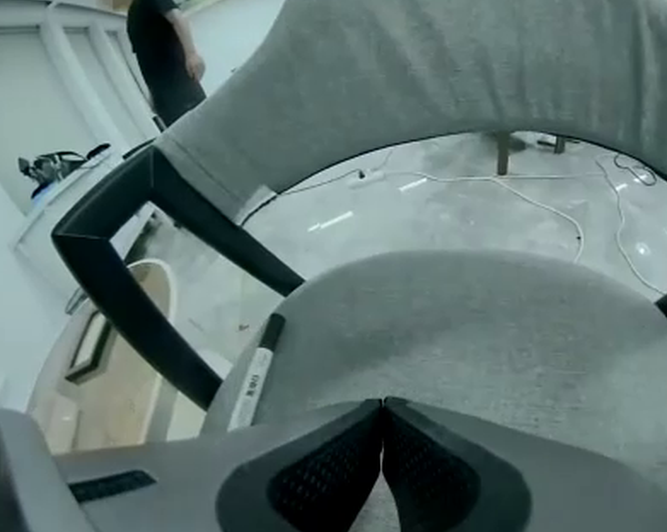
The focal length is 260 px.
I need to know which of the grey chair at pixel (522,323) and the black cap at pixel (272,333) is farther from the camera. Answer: The black cap
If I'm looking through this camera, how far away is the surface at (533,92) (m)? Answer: 0.176 m
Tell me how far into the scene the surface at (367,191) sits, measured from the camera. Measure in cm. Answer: 127.1 cm
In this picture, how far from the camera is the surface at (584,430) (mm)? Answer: 98 mm
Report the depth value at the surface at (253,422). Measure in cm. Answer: 19.2 cm
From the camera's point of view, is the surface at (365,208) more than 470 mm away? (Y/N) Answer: Y
